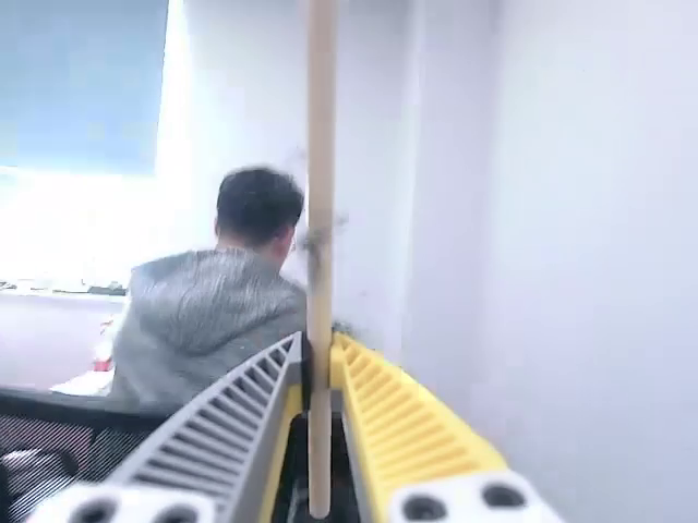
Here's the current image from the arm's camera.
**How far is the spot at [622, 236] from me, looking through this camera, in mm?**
962

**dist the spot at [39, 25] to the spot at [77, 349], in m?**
1.382

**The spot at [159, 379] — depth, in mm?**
799

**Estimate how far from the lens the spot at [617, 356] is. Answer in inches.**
37.6

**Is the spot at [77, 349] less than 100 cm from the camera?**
no

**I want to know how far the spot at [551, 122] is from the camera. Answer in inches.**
46.8

